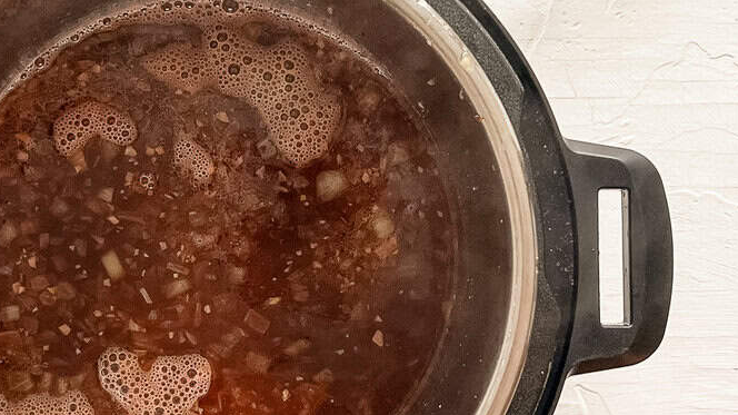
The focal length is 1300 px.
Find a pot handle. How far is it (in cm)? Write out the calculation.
Location: (634, 250)
Edge pixels: (618, 148), (622, 365)
Size in pixels = √((622 − 618)² + (365 − 148)²) = 217 px
Physical size ≈ 7.5 cm
Depth = focal length × physical size / size in pixels = 1300 × 7.5 / 217 = 44.9 cm
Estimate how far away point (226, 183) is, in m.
0.511
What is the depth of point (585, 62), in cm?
54.5
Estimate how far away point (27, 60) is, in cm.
50.6
